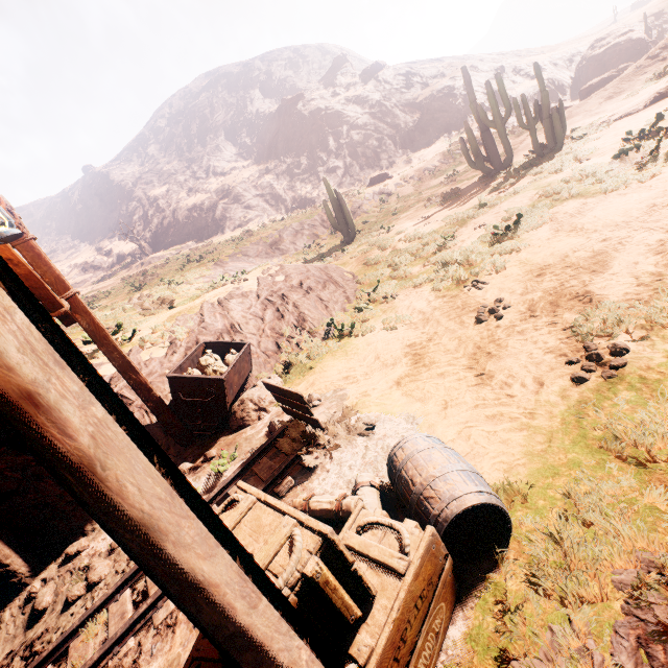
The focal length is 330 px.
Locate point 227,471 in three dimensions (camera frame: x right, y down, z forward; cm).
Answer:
(-160, 205, 499)

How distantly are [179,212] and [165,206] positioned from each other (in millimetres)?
5949

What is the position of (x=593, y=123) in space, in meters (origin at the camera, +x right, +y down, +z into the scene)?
(13.63, -11.05, 17.55)

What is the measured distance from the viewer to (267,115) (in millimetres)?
65375

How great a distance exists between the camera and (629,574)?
1.98 m

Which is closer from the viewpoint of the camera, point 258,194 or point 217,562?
point 217,562

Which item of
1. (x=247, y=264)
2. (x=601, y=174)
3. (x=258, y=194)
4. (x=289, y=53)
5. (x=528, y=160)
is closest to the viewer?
(x=601, y=174)

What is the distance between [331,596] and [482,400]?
3101 millimetres

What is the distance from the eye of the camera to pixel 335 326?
28.7ft

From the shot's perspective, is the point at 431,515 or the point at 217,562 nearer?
the point at 217,562

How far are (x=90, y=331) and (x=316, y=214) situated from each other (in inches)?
1062

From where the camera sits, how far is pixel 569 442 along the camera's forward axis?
312 cm

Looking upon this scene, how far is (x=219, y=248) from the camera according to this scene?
3088 cm

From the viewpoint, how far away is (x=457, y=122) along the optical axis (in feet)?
140

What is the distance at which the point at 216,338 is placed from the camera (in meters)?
8.09

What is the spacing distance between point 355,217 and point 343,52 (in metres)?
55.1

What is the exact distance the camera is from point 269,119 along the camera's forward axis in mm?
64062

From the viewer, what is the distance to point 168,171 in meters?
67.2

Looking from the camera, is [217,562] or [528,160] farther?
[528,160]

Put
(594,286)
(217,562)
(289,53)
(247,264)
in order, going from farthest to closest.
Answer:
(289,53) > (247,264) > (594,286) > (217,562)

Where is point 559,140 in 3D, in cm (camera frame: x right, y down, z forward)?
(1034, -886, 1529)

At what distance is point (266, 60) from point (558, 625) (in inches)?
3855

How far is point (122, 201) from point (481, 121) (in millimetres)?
71339
